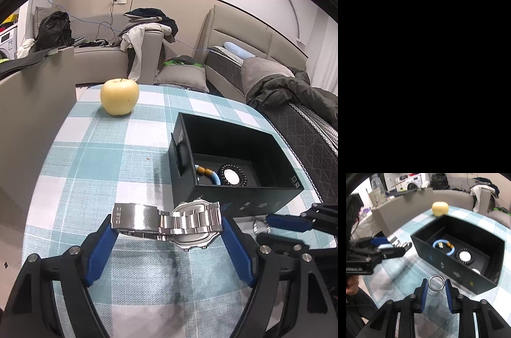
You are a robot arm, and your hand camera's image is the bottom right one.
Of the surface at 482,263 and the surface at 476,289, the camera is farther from the surface at 482,263.
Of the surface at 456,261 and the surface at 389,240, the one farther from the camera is the surface at 389,240.
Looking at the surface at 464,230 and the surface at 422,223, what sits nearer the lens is the surface at 464,230.
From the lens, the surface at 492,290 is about 11.8 centimetres away.
